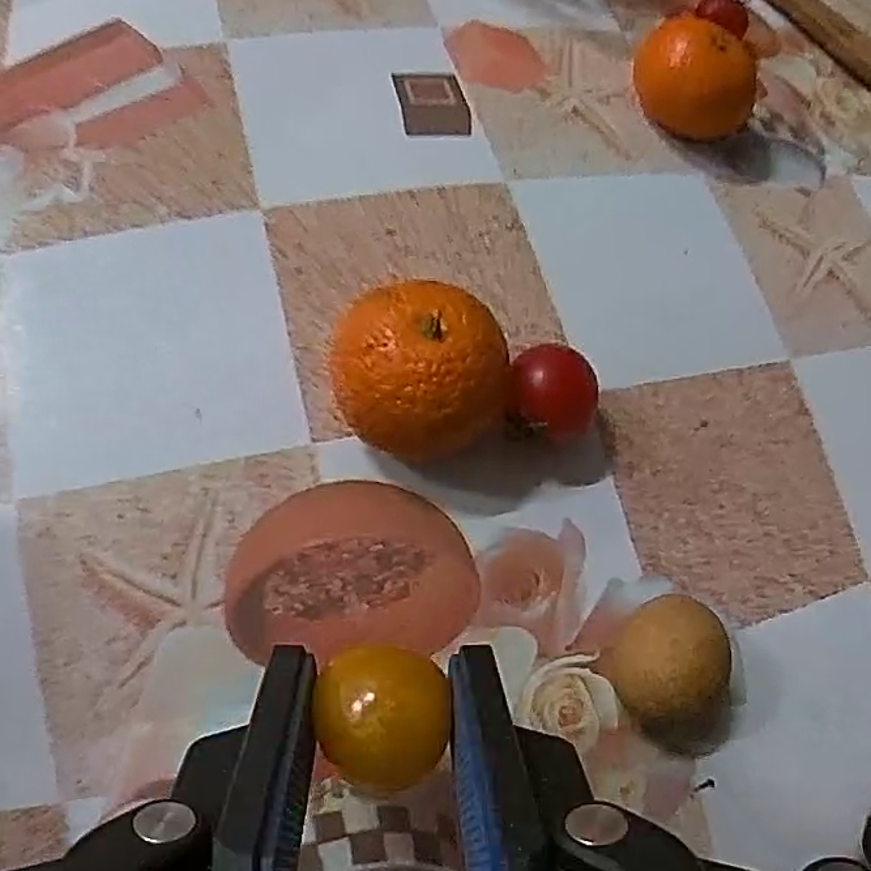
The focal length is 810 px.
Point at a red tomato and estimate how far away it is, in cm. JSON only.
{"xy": [553, 380], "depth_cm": 16.5}
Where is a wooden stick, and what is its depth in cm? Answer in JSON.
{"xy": [814, 15], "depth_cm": 24.7}
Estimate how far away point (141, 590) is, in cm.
15.7
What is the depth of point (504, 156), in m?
0.21
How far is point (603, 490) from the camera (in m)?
0.18
